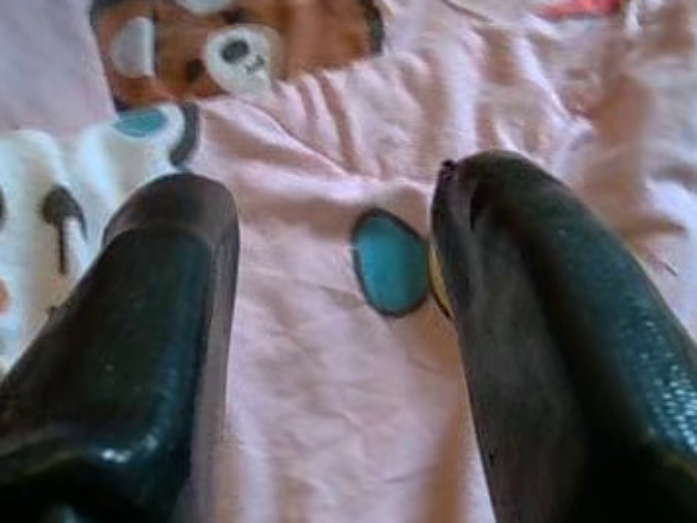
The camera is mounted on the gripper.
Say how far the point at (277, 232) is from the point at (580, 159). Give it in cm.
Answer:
Roughly 16.0 centimetres
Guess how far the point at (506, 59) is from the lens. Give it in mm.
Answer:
Roughly 437 millimetres
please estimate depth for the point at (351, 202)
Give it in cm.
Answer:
Roughly 37.6 centimetres
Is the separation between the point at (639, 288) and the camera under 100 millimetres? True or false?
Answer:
True
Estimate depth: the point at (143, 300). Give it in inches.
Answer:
Roughly 2.7 inches
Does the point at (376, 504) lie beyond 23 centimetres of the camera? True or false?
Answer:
True
